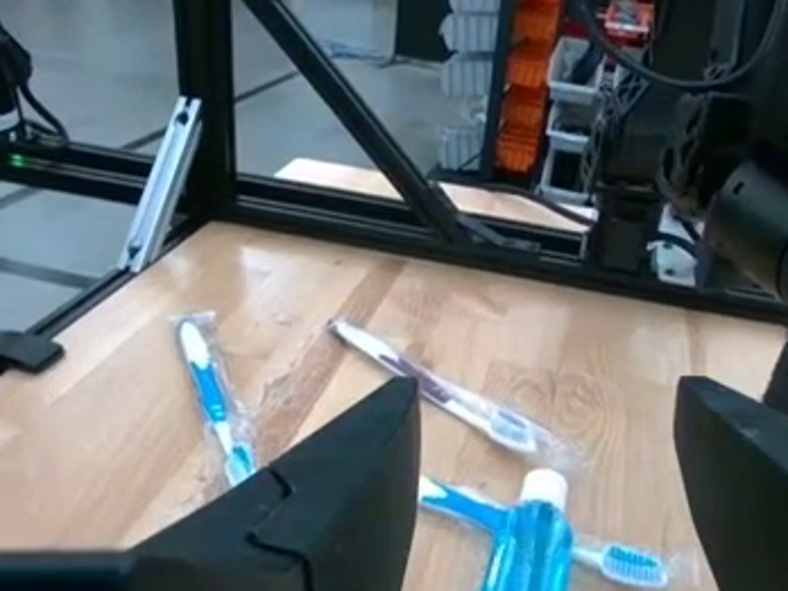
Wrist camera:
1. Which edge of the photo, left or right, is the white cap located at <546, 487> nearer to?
right
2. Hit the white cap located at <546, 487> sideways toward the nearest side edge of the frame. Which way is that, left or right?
right
